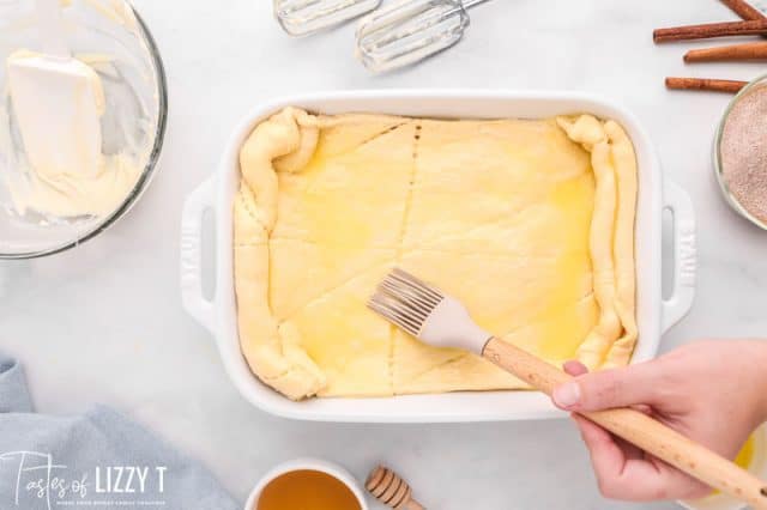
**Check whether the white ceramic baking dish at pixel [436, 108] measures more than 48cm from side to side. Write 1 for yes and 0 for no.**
0

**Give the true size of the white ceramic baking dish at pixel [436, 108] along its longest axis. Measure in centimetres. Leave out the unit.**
38.6

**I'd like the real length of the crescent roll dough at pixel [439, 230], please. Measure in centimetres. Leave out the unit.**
31.1

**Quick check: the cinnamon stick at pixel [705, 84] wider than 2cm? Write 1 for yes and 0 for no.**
0

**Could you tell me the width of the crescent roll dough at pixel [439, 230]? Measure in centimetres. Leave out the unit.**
21.3

